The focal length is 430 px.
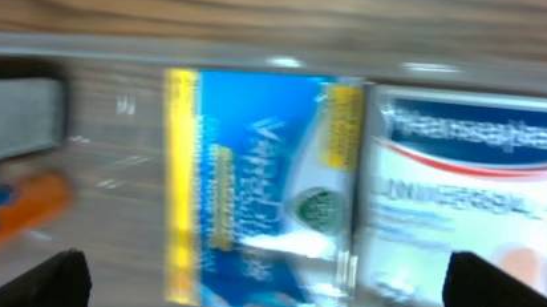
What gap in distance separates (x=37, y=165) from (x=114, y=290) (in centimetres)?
8.4

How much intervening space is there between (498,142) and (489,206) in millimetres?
23

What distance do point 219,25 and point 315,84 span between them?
2.68 inches

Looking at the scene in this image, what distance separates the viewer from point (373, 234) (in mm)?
172

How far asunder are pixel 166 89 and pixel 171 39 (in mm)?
26

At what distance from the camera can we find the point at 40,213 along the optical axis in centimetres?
21.9

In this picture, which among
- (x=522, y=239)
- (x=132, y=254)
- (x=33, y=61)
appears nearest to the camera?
(x=522, y=239)

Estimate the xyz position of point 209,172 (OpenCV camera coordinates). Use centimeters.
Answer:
(-2.8, 0.8, 19.0)

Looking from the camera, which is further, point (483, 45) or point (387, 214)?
point (483, 45)

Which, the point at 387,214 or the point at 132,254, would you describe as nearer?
the point at 387,214

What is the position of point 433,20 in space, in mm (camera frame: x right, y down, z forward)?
(73, -61, 194)

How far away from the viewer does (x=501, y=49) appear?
19.2 cm

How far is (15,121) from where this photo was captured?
0.627 ft

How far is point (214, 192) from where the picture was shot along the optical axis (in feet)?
0.629

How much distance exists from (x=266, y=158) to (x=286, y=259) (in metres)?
0.045

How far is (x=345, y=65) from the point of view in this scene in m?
0.204

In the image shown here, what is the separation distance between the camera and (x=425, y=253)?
167 millimetres

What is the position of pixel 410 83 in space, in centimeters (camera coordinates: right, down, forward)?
(6.4, -3.3, 20.1)

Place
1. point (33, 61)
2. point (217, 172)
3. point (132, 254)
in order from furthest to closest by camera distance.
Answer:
point (132, 254), point (33, 61), point (217, 172)

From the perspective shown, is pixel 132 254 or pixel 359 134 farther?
pixel 132 254

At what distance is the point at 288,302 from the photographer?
0.645ft

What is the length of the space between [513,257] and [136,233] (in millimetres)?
182

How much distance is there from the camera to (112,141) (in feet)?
0.764
